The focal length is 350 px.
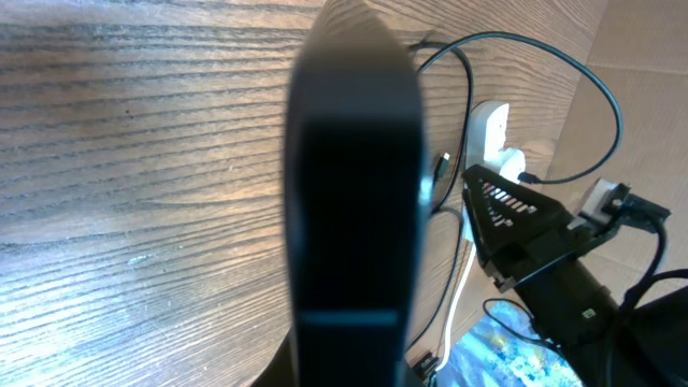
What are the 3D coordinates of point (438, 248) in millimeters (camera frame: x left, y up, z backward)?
(-126, -74, -475)

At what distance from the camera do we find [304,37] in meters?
0.212

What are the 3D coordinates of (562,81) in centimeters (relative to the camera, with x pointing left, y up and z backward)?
(-40.6, 21.1, -64.6)

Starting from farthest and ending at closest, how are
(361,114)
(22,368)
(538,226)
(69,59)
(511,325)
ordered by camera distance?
(511,325) → (538,226) → (22,368) → (69,59) → (361,114)

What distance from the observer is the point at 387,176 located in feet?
0.149

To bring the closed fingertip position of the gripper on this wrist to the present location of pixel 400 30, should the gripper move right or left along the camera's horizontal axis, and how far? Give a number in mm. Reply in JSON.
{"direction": "right", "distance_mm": 44}

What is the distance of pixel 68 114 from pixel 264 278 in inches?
6.24

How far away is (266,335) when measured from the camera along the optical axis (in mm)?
280

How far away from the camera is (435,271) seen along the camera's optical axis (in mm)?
496

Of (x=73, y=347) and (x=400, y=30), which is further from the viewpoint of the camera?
(x=400, y=30)

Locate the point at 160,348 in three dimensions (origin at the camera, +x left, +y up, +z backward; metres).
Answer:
(0.113, -0.095, -0.212)

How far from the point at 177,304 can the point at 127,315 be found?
0.091 feet

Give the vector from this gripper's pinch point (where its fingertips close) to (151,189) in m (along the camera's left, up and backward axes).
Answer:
(0.098, 0.036, -0.082)

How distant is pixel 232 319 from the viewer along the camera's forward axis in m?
0.247

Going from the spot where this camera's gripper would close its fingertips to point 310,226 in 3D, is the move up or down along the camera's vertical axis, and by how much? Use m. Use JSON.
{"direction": "up", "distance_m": 0.029}

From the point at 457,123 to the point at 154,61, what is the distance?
318 millimetres

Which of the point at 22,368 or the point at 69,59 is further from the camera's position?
the point at 22,368

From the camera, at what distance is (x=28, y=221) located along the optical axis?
14.5 centimetres

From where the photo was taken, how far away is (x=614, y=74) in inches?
27.41

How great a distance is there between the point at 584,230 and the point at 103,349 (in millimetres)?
322

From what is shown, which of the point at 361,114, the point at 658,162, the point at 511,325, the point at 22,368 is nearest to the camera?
the point at 361,114

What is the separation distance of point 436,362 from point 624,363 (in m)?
0.408

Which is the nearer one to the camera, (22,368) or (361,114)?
(361,114)

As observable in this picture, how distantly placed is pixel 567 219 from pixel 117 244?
301 millimetres

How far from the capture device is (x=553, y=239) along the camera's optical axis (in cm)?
26.1

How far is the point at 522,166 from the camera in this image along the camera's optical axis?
1.419ft

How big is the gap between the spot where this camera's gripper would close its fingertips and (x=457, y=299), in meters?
0.566
